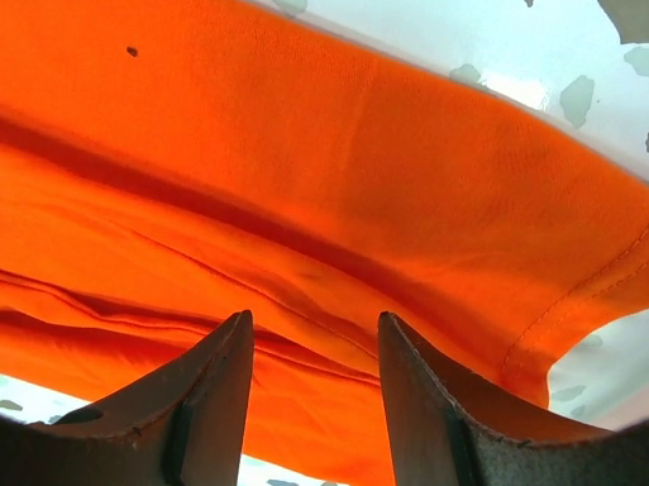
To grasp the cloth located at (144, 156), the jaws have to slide left.
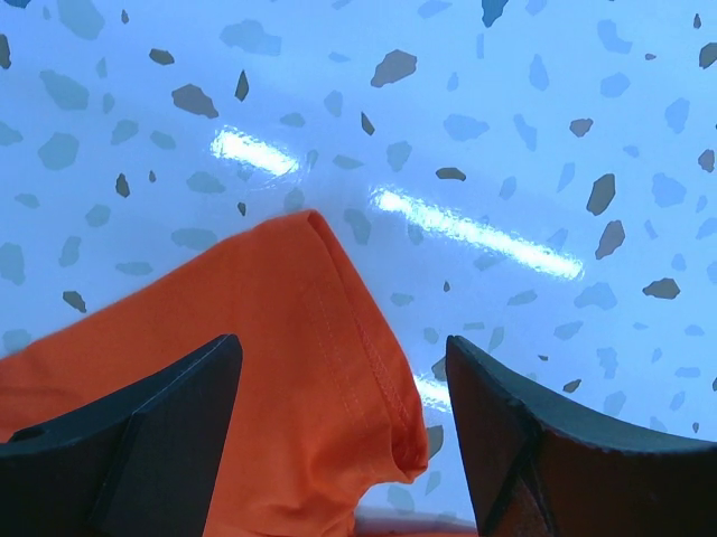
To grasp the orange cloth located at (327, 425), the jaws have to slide left.
